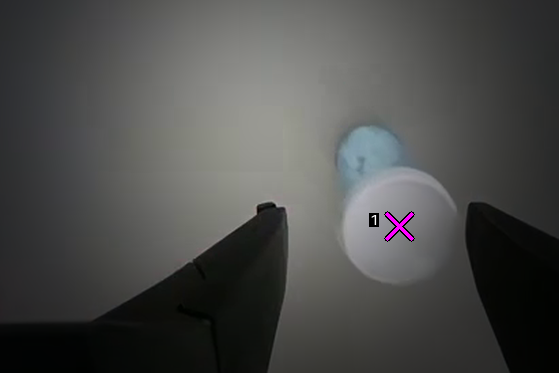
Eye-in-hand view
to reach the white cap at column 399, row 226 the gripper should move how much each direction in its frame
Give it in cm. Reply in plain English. 0.1 cm to the right, 0.6 cm up and 0.9 cm back to reach the white cap at column 399, row 226.
